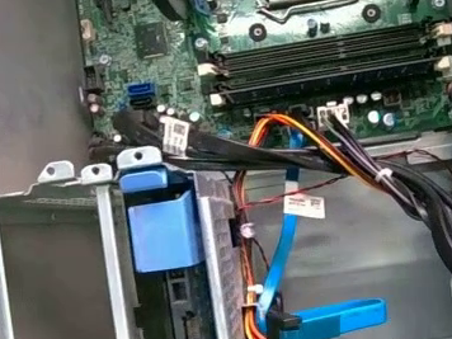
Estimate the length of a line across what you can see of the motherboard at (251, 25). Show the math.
Physical span ≈ 23.9 cm
Opposite edges: (81, 25), (451, 25)
Apparent span = 451 - 81 = 370 px
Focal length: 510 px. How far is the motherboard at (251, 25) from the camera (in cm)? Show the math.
Distance = focal length * physical span / apparent span = 510 * 23.9 / 370 = 32.9 cm
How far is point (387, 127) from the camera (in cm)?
32.2
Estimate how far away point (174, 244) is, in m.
0.193
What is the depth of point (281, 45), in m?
0.324
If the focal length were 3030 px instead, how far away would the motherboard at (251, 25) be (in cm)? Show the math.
Distance = focal length * physical span / apparent span = 3030 * 23.9 / 370 = 195.7 cm
